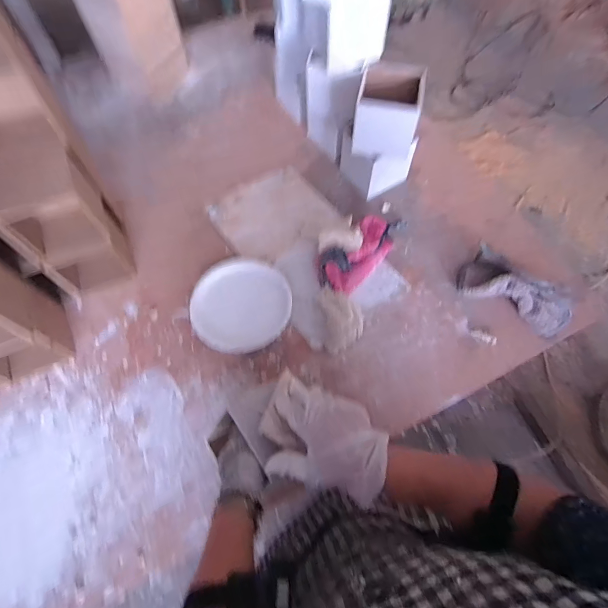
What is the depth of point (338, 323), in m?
0.641
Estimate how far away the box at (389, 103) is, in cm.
69.8
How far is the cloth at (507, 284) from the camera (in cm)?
68.6
